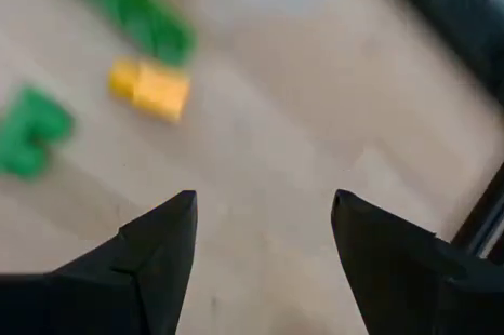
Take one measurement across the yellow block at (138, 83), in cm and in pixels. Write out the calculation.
True size ≈ 6.5 cm
Edge pixels: (109, 73), (186, 100)
Size in the image = √((186 − 109)² + (100 − 73)²) = 82 px
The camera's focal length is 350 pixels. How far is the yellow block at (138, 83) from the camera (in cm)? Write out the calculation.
Depth = focal length × true size / size in the image = 350 × 6.5 / 82 = 27.7 cm
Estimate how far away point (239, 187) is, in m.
0.315
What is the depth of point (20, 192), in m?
0.268
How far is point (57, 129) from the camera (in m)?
0.260
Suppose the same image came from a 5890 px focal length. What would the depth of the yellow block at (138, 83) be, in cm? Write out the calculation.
Depth = focal length × true size / size in the image = 5890 × 6.5 / 82 = 466.9 cm
